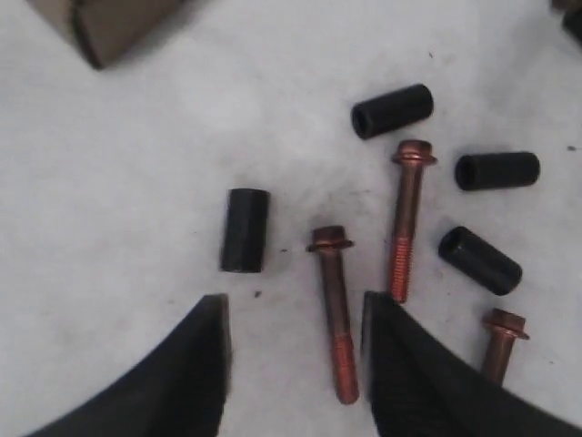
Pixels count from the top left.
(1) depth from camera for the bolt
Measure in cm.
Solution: 19.4
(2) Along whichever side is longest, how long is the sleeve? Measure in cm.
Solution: 3.5
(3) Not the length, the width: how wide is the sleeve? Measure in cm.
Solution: 1.7
